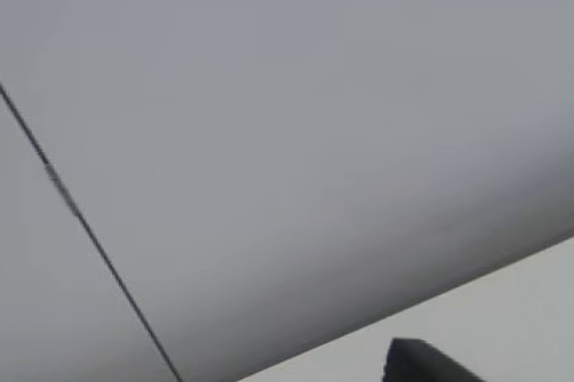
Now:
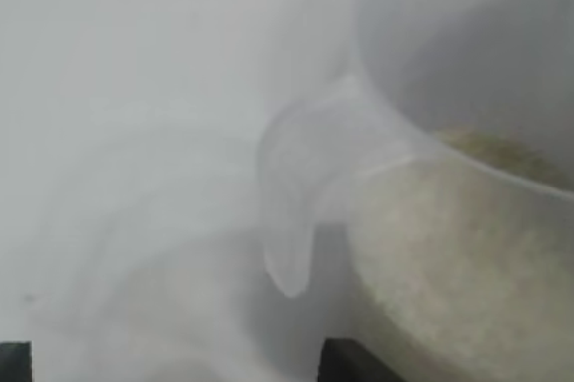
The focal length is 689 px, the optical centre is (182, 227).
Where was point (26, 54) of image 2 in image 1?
out of view
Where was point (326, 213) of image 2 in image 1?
out of view
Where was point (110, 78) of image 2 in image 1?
out of view
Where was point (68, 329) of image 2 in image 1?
out of view
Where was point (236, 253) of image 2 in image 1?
out of view
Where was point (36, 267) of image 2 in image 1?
out of view
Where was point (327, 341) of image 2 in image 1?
on the gripper
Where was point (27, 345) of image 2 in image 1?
on the gripper
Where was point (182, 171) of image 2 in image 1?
out of view
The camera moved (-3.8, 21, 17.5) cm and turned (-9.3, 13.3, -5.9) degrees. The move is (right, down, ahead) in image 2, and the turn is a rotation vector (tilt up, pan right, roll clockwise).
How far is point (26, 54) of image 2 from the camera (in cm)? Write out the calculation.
In image 1: out of view, so can't triangulate
Estimated depth ≈ 26.1 cm
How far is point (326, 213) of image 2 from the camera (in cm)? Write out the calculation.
In image 1: out of view, so can't triangulate
Estimated depth ≈ 19.3 cm
